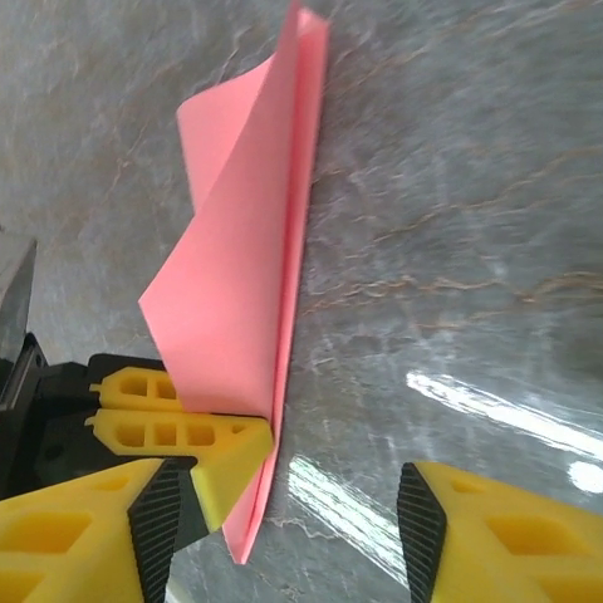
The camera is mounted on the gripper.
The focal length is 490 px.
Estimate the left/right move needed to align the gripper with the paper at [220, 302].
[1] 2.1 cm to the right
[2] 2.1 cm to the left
2
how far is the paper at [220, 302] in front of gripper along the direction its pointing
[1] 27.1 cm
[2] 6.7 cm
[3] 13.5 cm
2
